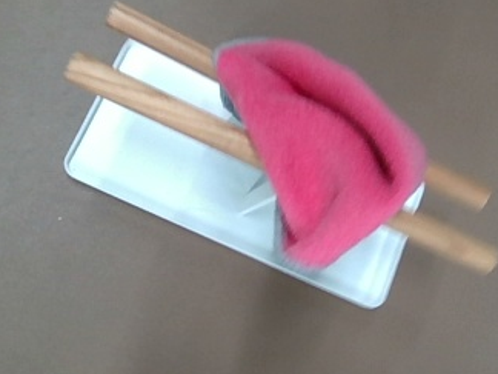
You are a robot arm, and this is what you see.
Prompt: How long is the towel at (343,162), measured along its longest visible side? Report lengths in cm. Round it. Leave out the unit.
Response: 10

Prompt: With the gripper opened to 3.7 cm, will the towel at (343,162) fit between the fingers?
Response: No.

